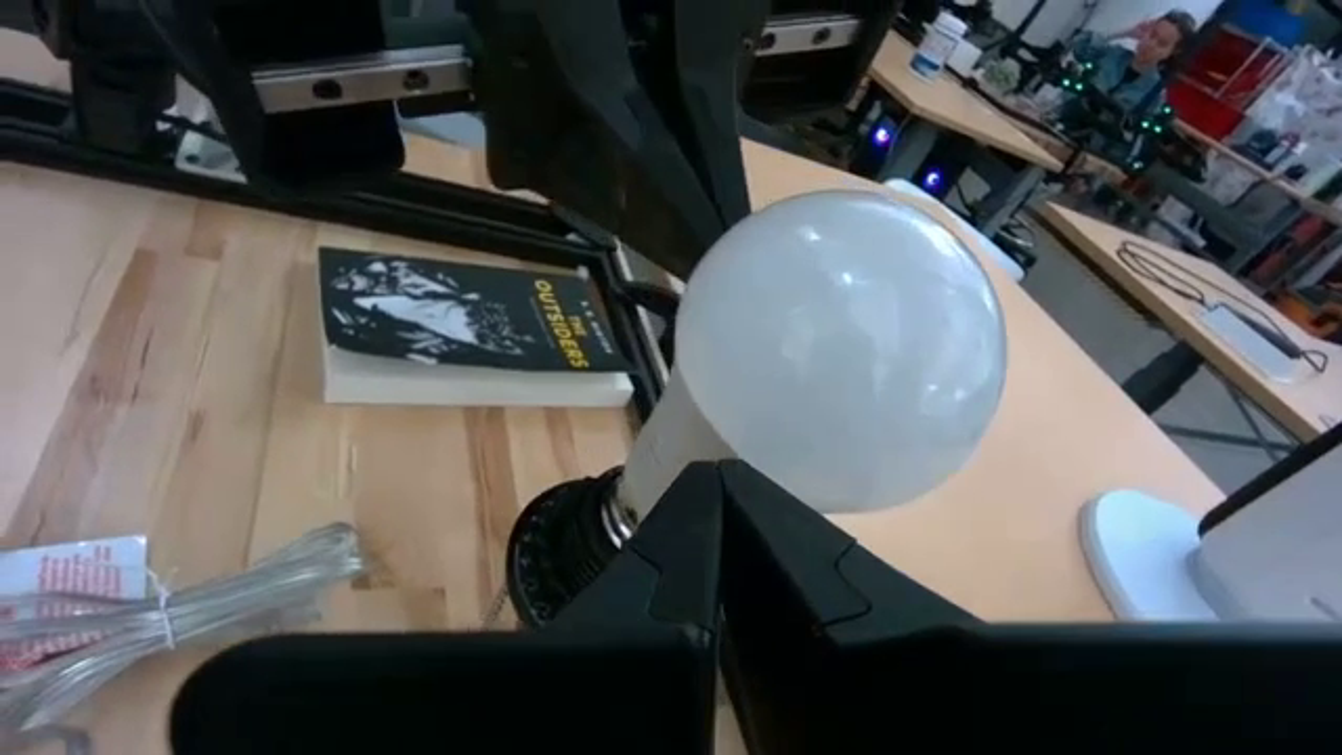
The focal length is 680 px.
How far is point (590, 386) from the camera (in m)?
0.486
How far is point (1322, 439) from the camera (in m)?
0.550
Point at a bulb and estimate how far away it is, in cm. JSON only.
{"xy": [835, 386], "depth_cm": 11.2}
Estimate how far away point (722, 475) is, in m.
0.099
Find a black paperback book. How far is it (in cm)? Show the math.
Location: (441, 315)
Opposite edges: (323, 324), (608, 328)
Size in the image = √((608 - 323)² + (328 - 324)²) = 285 px
Physical size ≈ 20.0 cm
Depth = focal length · physical size / size in the image = 680 · 20.0 / 285 = 47.7 cm
